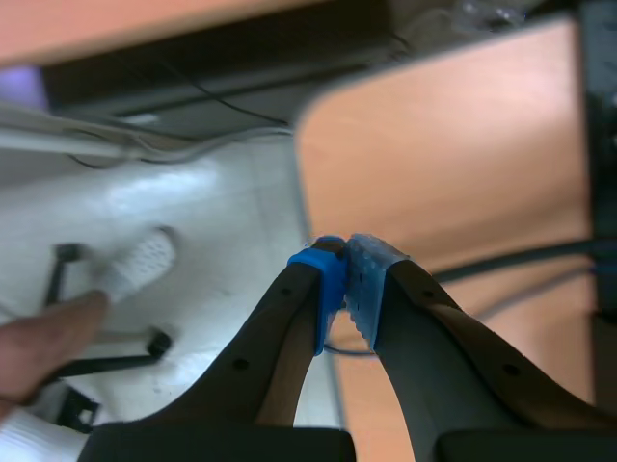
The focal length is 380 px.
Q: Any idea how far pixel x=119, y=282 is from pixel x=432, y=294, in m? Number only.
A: 1.182
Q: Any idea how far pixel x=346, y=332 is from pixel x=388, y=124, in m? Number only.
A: 0.189
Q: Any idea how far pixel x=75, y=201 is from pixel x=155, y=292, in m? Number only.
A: 0.369
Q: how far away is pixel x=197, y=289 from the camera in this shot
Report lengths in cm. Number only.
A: 118.1
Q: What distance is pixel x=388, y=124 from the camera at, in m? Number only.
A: 0.318
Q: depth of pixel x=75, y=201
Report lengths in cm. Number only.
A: 115.5
